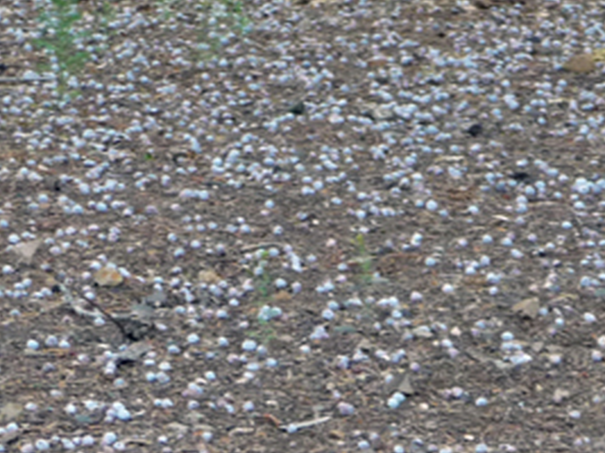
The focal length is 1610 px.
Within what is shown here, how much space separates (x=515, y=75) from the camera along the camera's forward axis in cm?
708

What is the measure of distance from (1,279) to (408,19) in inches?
125

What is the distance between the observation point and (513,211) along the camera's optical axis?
226 inches

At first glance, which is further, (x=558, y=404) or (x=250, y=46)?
(x=250, y=46)

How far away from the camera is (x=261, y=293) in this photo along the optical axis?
5.20m

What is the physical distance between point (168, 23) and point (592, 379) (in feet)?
12.9

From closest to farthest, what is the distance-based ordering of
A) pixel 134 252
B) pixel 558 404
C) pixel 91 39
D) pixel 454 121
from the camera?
pixel 558 404
pixel 134 252
pixel 454 121
pixel 91 39

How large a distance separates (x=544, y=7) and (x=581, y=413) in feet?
13.0

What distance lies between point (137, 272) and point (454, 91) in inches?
82.3

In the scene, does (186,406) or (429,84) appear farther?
(429,84)

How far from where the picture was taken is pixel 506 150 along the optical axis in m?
6.29

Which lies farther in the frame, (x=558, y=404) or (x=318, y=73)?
(x=318, y=73)

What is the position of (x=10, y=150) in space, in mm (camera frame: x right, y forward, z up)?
(-1148, 6429, 297)

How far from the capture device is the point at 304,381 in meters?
4.66

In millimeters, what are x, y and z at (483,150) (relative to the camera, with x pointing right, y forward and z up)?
(712, 6295, 298)

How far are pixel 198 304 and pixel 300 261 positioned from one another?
44 centimetres

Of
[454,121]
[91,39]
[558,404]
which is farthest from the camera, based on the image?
[91,39]

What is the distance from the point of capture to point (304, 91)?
6.96 m

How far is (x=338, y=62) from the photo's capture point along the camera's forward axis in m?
7.30

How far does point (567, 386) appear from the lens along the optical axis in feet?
14.9

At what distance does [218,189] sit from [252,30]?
193 centimetres

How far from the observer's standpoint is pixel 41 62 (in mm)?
7509

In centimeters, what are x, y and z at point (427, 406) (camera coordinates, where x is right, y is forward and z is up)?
(35, 448, -51)
